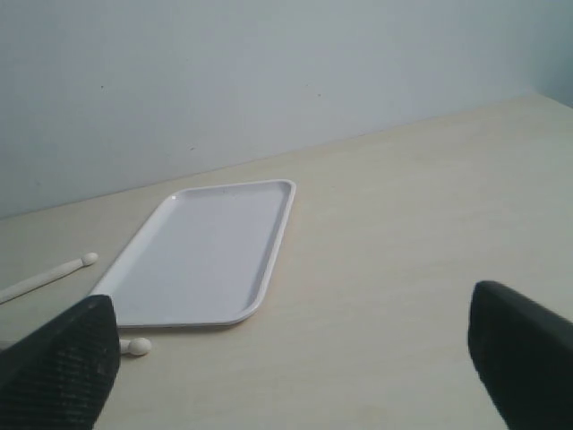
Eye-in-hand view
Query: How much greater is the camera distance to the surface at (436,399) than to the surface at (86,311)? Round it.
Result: About 20 cm
